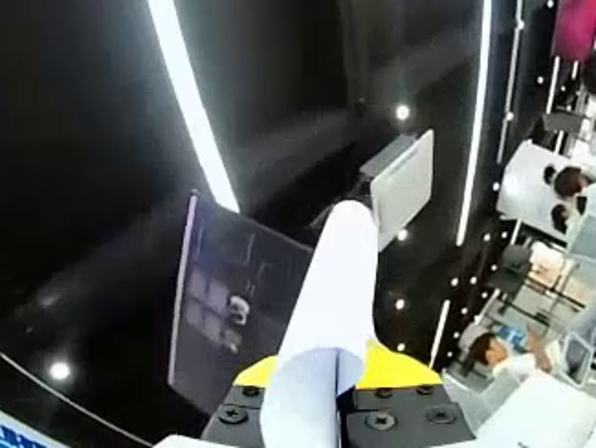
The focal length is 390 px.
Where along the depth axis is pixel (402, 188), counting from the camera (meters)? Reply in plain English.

Its depth is about 3.38 metres.

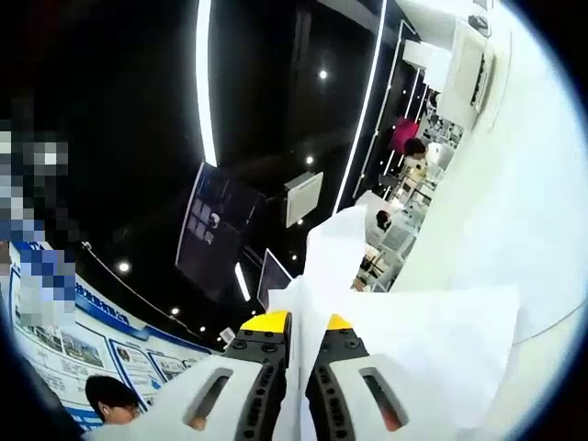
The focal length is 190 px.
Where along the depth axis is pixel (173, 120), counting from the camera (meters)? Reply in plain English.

Its depth is about 1.50 metres.

